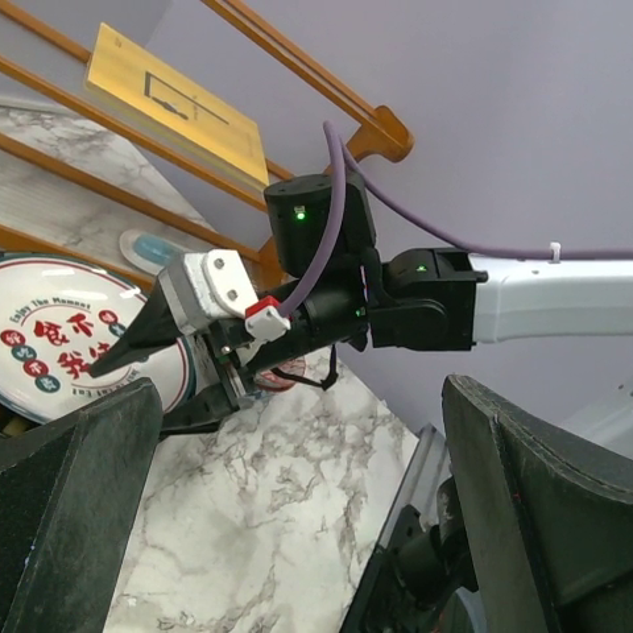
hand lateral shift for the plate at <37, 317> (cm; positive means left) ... 23.7
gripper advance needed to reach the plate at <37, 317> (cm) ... 20.6
